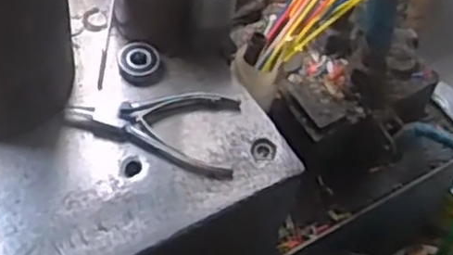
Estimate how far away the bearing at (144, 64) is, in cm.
60.2
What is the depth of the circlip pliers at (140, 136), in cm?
57.1
